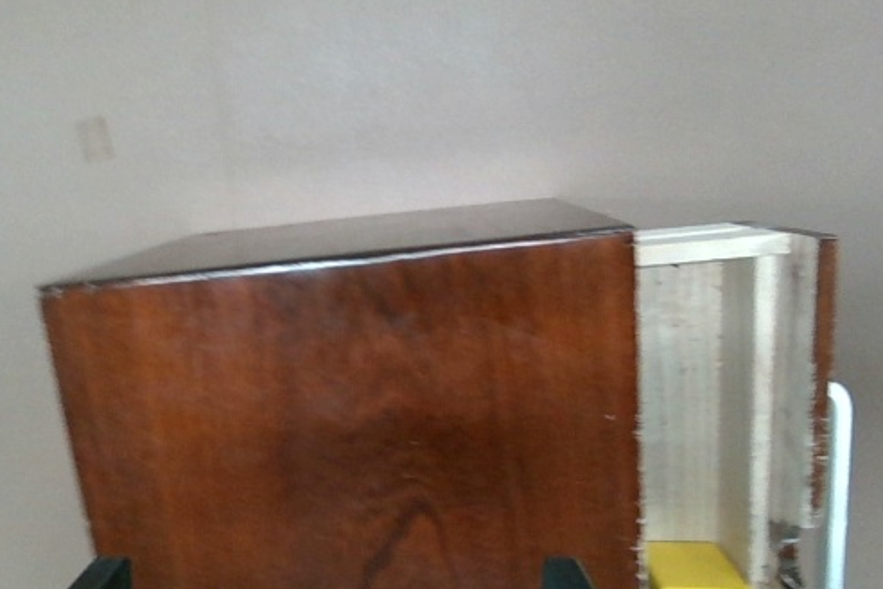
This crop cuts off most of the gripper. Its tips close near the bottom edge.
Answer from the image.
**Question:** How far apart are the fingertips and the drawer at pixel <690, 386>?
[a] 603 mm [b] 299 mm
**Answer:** [b]

